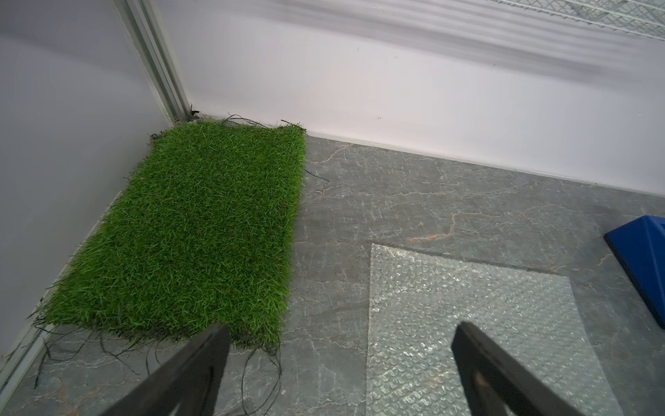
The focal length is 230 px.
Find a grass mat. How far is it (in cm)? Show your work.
Pixel: (186, 223)
Edge pixels: (158, 339), (186, 123)
Size in pixels = √((186 - 158)² + (339 - 123)²) = 218 px
Physical size ≈ 31.3 cm
Depth = focal length · physical size / size in pixels = 230 · 31.3 / 218 = 33.0 cm
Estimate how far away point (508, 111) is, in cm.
43.3
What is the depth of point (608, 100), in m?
0.409
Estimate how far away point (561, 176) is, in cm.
51.5
